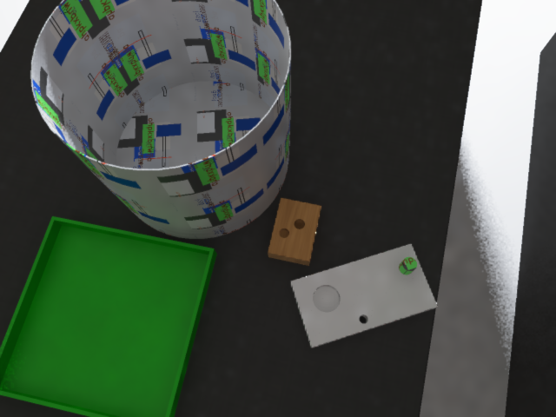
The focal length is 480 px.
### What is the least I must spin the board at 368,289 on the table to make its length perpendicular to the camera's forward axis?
17 degrees

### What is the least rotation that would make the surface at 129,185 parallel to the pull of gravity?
0 degrees

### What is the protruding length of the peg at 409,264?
2cm

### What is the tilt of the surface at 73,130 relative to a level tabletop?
89 degrees

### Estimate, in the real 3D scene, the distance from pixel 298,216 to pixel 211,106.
19cm

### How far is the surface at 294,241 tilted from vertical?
90 degrees

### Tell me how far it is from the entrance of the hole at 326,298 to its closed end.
1cm

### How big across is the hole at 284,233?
1cm

